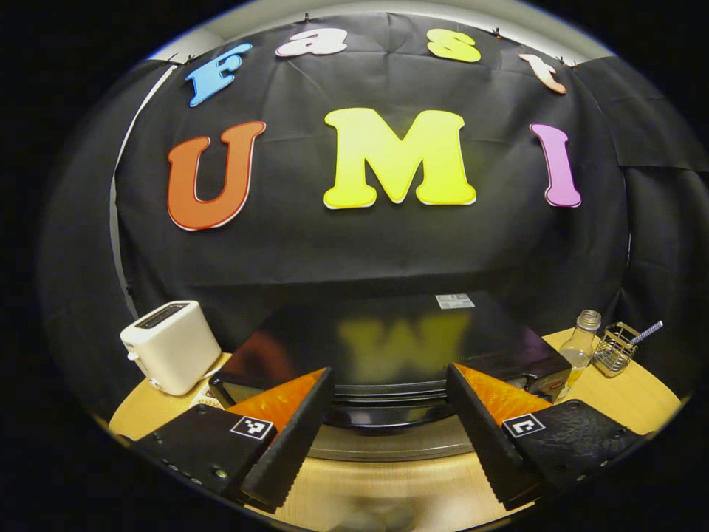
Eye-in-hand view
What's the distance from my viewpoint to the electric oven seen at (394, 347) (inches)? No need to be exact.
8 inches
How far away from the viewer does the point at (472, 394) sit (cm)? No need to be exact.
9 centimetres
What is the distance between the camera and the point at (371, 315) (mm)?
271 millimetres
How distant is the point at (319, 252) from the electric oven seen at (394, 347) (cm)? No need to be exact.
33 centimetres
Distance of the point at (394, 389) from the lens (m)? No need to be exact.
0.14 metres
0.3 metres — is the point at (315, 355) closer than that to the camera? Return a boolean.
true
